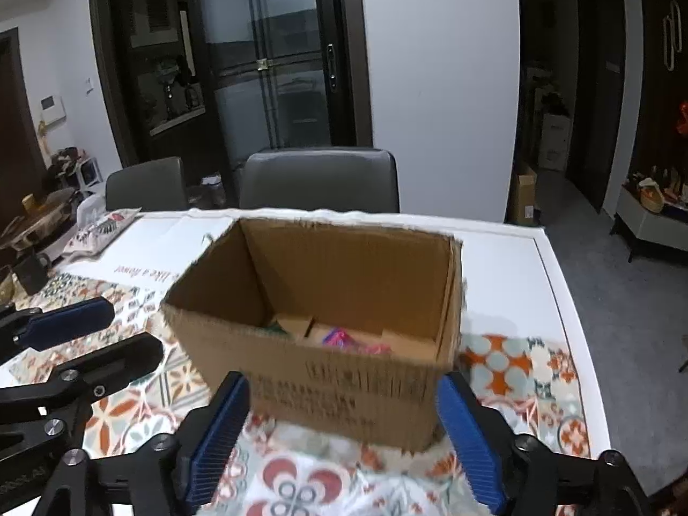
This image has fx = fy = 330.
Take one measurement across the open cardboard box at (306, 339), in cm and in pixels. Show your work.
Physical size ≈ 20.2 cm
Edge pixels: (292, 422), (329, 218)
Apparent size = √((329 - 292)² + (422 - 218)²) = 207 px
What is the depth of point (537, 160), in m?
2.86
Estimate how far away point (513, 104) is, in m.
1.02
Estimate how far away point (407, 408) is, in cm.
22.2
